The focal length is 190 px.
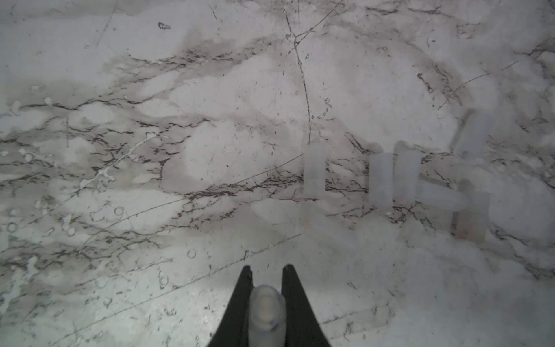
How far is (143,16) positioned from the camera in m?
0.142

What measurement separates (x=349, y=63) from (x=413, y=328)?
0.194 m

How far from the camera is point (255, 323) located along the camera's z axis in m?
0.066

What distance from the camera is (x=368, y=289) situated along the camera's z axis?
0.140 metres

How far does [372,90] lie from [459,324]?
7.06 inches

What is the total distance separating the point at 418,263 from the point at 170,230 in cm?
18.2

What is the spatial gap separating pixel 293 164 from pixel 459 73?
0.170m

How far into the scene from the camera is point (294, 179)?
0.467 ft

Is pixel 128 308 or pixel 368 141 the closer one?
pixel 128 308

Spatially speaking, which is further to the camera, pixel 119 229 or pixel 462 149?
pixel 462 149

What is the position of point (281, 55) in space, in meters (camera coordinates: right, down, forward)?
(0.009, -0.082, 0.151)

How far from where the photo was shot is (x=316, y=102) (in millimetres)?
151

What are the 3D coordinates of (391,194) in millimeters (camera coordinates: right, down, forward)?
(93, 19, 149)

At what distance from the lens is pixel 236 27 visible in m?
0.149

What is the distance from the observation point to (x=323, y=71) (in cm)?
15.4

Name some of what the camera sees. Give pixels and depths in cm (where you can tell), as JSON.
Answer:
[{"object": "marble table", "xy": [150, 90], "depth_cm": 13.6}, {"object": "clear cap", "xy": [265, 313]}]

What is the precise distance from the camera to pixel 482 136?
0.162 meters
